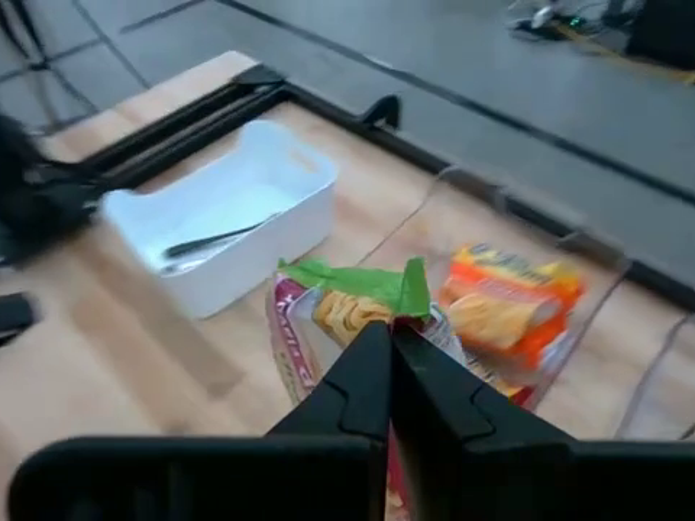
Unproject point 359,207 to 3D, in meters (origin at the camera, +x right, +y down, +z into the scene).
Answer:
(0.014, -0.061, 0.549)

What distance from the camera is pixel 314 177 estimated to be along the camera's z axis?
496mm

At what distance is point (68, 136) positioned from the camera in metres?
0.643

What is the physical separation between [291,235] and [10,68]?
2.798 meters

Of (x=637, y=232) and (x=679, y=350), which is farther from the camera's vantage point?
(x=637, y=232)

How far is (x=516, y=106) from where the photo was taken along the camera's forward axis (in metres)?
2.227

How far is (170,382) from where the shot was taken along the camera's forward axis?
412mm

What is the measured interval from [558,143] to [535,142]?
0.099m

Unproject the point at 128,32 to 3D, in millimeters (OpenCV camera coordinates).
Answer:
(-1276, -1326, 2725)

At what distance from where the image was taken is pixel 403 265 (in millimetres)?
492

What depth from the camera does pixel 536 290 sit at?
0.399 metres

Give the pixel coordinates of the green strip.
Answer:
[364, 288]

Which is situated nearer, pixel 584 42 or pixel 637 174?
pixel 637 174

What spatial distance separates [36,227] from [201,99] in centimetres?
28.9

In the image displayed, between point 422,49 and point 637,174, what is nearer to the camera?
point 637,174

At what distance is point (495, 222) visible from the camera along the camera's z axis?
1.739 ft

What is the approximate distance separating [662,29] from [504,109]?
3.195 feet

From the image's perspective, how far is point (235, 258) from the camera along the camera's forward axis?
42.2 centimetres
